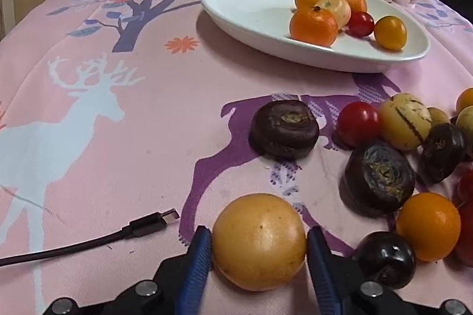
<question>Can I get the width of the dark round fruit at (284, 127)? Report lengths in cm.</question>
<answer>4.0 cm</answer>
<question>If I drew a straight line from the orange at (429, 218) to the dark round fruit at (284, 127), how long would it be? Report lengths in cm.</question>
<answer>9.5 cm</answer>
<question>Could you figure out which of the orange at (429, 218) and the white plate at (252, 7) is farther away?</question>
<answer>the white plate</answer>
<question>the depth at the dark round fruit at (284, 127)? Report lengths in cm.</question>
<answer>16.7 cm</answer>
